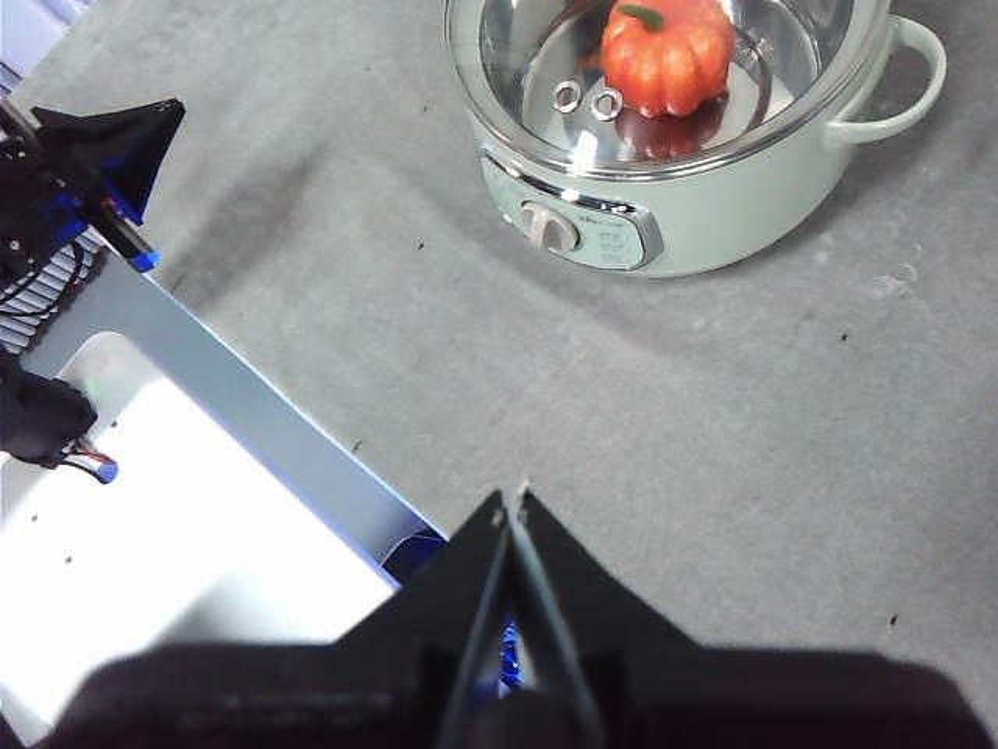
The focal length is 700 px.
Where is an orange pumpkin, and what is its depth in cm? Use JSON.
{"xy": [669, 53], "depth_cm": 41.0}
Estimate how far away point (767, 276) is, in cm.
46.3
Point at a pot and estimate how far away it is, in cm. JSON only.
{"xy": [733, 205], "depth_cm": 37.9}
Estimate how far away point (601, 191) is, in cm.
37.0
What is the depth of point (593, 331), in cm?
48.2
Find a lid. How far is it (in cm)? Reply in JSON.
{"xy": [523, 53], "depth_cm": 48.5}
